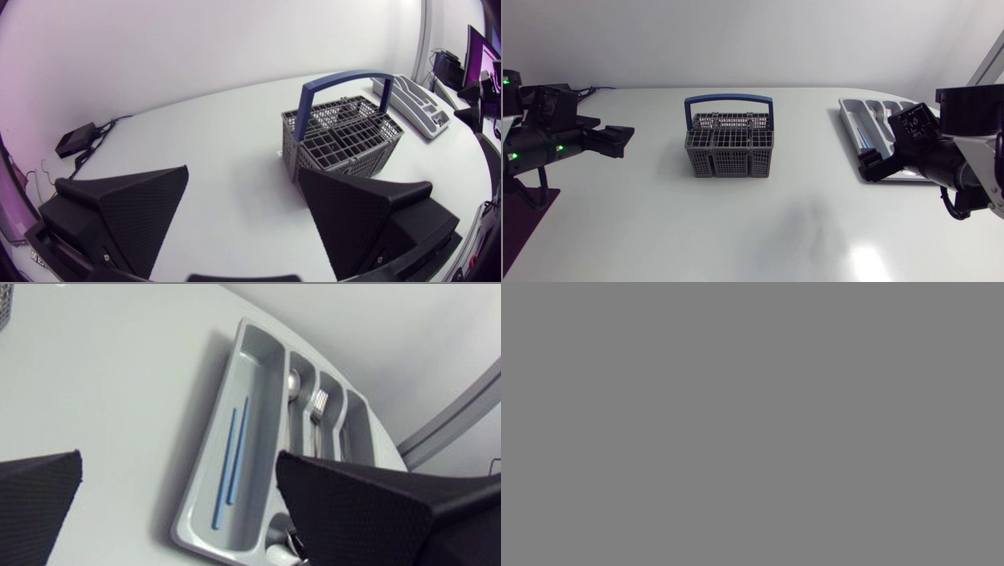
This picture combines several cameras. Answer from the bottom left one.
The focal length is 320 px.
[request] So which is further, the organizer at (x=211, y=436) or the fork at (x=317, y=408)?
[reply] The fork is the farther one.
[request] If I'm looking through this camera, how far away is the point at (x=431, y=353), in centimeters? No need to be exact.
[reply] Around 76 centimeters.
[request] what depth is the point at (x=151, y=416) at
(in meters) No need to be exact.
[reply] Somewhere near 0.35 meters.
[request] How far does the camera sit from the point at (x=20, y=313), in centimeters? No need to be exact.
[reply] Somewhere near 30 centimeters.
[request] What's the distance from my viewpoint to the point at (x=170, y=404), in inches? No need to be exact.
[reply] The camera is 15 inches from the point at (x=170, y=404).
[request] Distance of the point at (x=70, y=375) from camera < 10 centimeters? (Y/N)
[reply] N.
